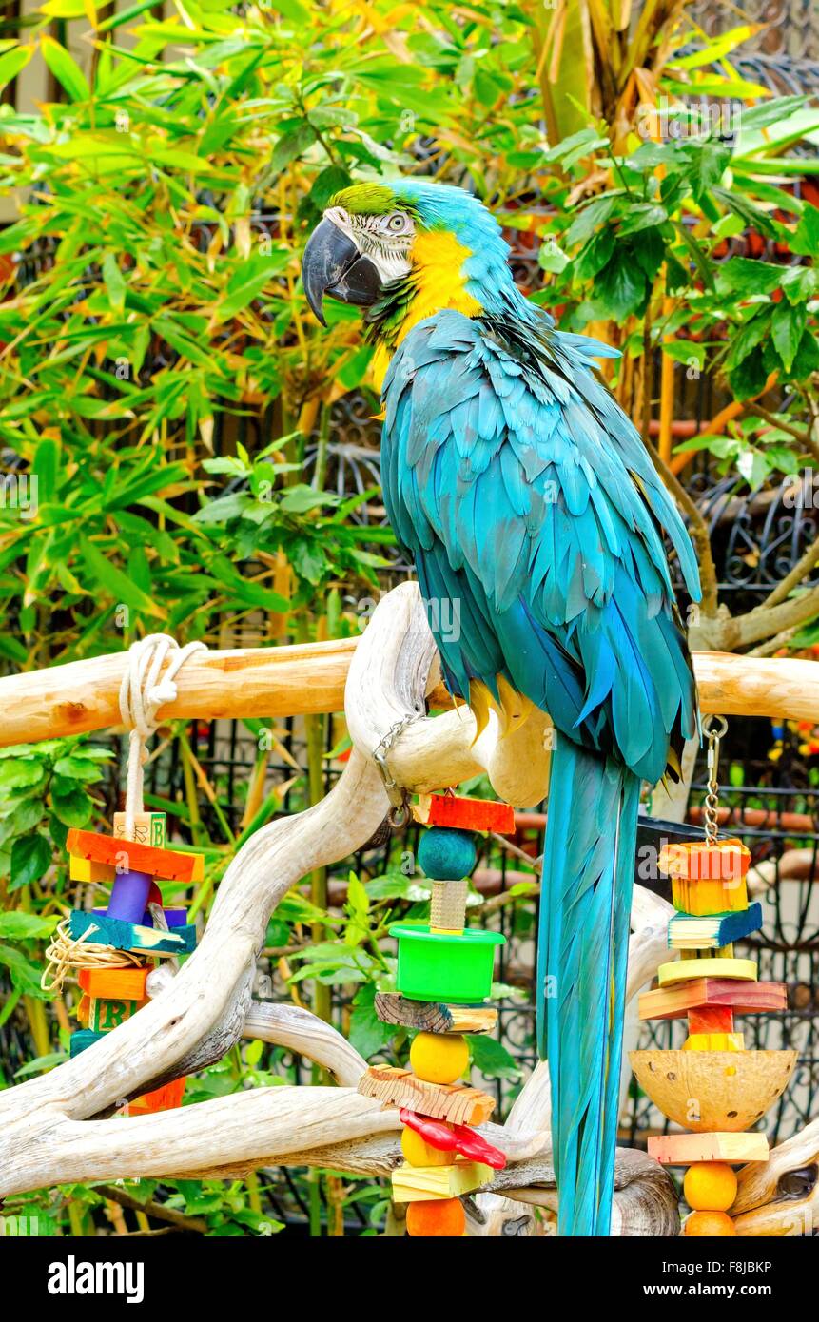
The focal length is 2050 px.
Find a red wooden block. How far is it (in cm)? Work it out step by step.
Pixel: (712, 997)
Endpoints: (639, 1002), (786, 993)
Size in pixels = sqrt((786 - 639)^2 + (1002 - 993)^2) = 147 px
True size ≈ 10.5 cm
Distance from the camera = focal length * true size / size in pixels = 2050 * 10.5 / 147 = 146.4 cm
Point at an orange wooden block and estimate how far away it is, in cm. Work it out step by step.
Pixel: (135, 857)
Endpoints: (67, 840), (204, 873)
Size in pixels = sqrt((204 - 67)^2 + (873 - 840)^2) = 141 px
True size ≈ 10.5 cm
Distance from the camera = focal length * true size / size in pixels = 2050 * 10.5 / 141 = 152.7 cm
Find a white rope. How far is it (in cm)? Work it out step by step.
Pixel: (148, 702)
Endpoints: (127, 837), (162, 633)
Size in pixels = sqrt((162 - 127)^2 + (837 - 633)^2) = 207 px
True size ≈ 15.8 cm
Distance from the camera = focal length * true size / size in pixels = 2050 * 15.8 / 207 = 156.5 cm
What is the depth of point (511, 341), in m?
1.437
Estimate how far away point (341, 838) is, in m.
1.634
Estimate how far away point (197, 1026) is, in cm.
154.2
